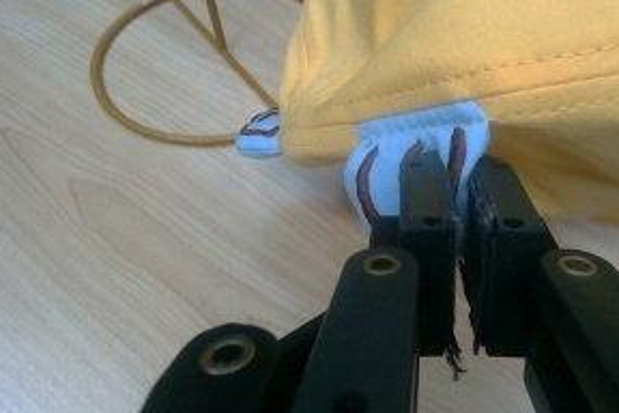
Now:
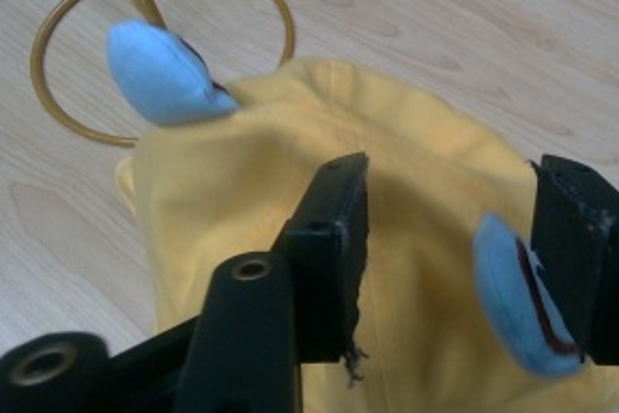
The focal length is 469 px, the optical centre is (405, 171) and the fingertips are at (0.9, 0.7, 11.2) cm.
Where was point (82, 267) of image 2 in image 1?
[144, 260]
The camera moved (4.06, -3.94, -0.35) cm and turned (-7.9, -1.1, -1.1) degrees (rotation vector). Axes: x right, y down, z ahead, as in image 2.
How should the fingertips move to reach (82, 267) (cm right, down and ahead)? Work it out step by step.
Match in image 1: (144, 260)
Lens distortion: small
Without the rotation = (144, 260) rotated by (7.9, 1.1, 1.1) degrees = (159, 189)
Disparity in y = 189 - 267 = -78 px
Pixels from centre = 189 - 171 = 18 px
Depth = (focal length · move down - pixels from centre · move ahead) / disparity = (469 · (-3.94) - 18 · (-0.35)) / (-78) = (-1847.86 - (-6.3)) / (-78) = -1841.56 / (-78) = 23.6 cm
Right of the camera ≈ -16.4 cm
Down from the camera ≈ 4.9 cm
Offset = (right, down, depth) - fingertips = (-16.4, 4.9, 23.6) - (0.9, 0.7, 11.2) = (-17.3, 4.2, 12.4) cm
Between the fingers? no
